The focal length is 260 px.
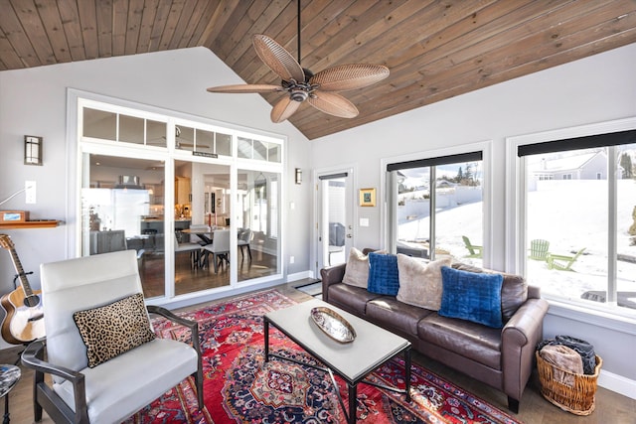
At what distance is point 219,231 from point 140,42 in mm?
2635

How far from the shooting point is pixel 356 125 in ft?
13.8

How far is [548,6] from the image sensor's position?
190cm

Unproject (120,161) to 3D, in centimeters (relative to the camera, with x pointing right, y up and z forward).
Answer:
(-249, 64, 329)

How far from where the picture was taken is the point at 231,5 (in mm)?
2830

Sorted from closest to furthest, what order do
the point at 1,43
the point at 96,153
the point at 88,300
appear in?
the point at 88,300
the point at 1,43
the point at 96,153

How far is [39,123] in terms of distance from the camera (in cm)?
279

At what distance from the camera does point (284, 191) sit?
15.7ft

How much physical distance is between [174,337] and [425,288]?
2706 millimetres

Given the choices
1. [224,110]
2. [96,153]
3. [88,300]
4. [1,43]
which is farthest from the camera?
[224,110]

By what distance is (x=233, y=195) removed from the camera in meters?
4.24

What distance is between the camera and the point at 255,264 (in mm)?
4656

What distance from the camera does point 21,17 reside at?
2043mm

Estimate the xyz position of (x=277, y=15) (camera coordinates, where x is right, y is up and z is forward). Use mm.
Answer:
(-425, 2078, 2752)

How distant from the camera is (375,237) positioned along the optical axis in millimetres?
4000

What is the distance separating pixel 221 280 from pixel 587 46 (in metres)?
4.92

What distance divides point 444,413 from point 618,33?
3.09m

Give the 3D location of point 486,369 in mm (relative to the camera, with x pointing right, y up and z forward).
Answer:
(1260, -1182, 1950)

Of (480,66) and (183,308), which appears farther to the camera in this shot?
(183,308)

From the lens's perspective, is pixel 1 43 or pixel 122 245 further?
pixel 122 245

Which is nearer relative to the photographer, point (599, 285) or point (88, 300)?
point (88, 300)

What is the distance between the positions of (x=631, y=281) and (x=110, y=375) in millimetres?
3907

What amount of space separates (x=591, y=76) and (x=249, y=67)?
3.80 meters
